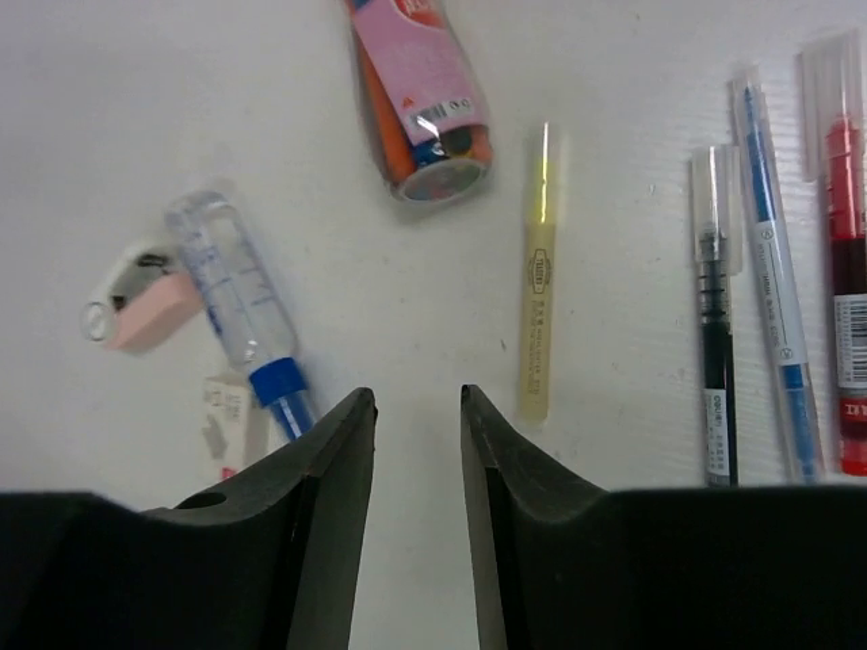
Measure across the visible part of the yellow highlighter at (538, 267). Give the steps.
Real size: about 12.0 cm
Opposite edges: (531, 424), (546, 122)
Size in pixels = sqrt((546 - 531)^2 + (424 - 122)^2) = 302 px
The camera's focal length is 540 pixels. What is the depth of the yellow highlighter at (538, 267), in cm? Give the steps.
Depth = focal length * real size / size in pixels = 540 * 12.0 / 302 = 21.5 cm
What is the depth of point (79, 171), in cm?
32.0
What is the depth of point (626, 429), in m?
0.201
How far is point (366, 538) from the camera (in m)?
0.247
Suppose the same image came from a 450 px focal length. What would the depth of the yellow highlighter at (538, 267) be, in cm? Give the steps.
Depth = focal length * real size / size in pixels = 450 * 12.0 / 302 = 17.9 cm
